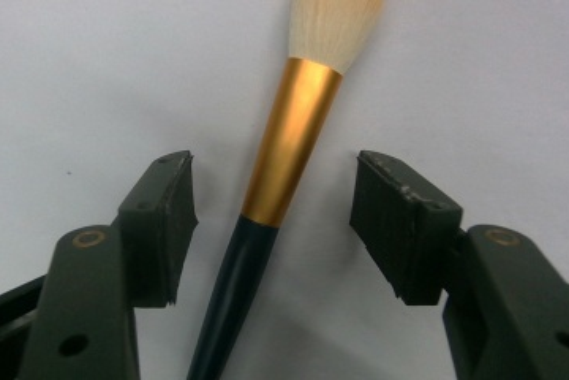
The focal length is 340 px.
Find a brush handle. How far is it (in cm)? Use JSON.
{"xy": [252, 241], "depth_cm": 9.7}
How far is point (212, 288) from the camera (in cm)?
10.8
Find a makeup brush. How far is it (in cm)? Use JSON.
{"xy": [331, 22], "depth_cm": 8.5}
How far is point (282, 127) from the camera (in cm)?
9.1
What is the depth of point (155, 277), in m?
0.071
